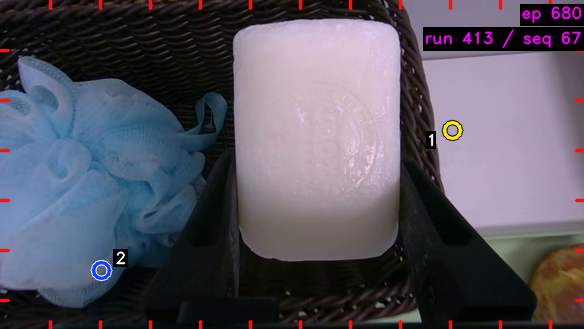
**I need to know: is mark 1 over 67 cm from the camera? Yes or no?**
no

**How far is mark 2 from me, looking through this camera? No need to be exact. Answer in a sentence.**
Mark 2 sits 15 cm from the camera.

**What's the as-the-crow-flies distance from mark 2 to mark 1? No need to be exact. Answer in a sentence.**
Measured point to point, mark 2 and mark 1 are 29 cm apart.

